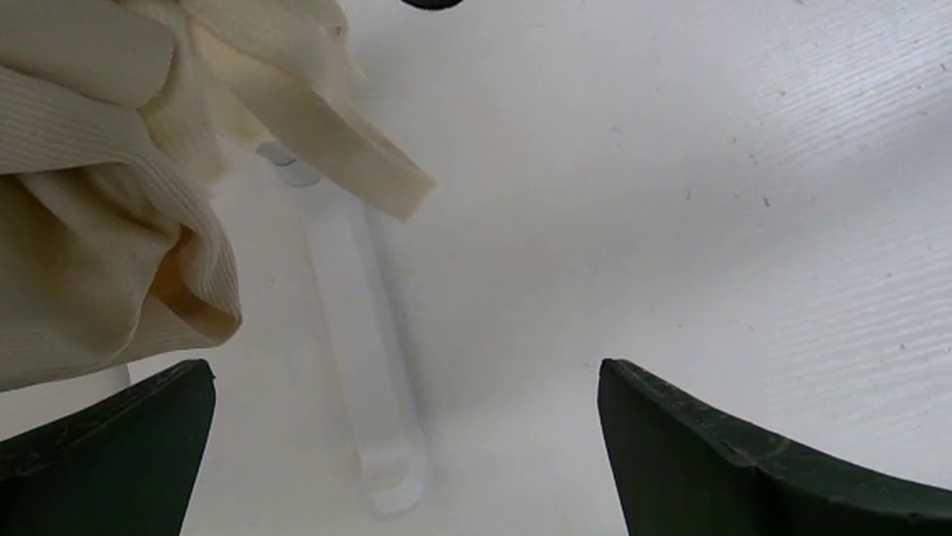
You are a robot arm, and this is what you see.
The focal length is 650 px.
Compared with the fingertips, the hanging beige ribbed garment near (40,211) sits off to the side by two inches to the left.
